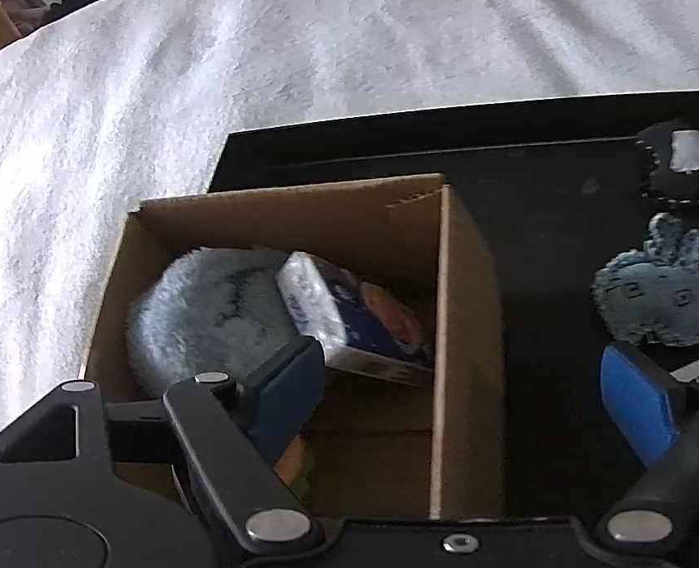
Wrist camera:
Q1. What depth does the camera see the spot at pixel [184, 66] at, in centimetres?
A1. 48.9 cm

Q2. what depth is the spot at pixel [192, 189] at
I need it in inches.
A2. 15.9 in

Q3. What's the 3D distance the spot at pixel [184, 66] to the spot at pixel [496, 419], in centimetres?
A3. 40.3 cm

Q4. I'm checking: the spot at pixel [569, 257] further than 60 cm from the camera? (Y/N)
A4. N

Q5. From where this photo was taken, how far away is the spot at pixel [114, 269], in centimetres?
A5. 25.1 cm

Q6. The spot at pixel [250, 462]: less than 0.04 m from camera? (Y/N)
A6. N

